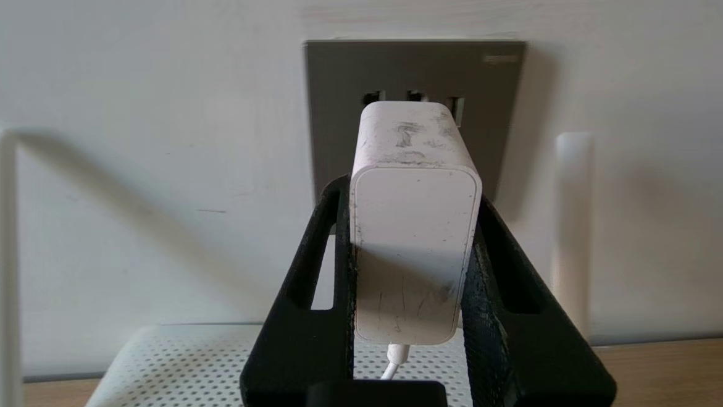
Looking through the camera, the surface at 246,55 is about 159 millimetres away.
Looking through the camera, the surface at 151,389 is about 203 millimetres away.
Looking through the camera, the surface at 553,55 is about 165 millimetres away.
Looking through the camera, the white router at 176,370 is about 210 millimetres away.
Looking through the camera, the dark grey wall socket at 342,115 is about 165 millimetres away.
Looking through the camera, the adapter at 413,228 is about 96 millimetres away.
